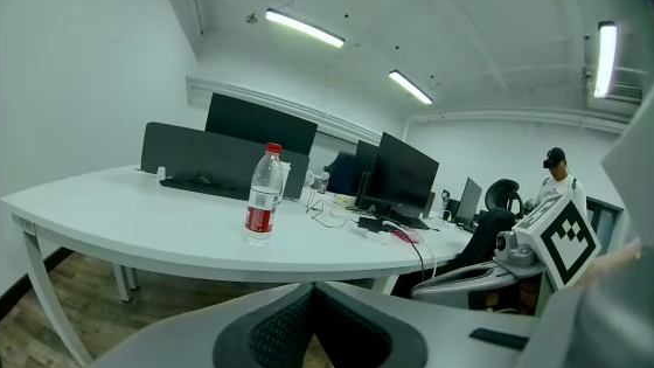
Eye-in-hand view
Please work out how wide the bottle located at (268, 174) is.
59 mm.
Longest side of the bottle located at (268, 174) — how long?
224 mm.
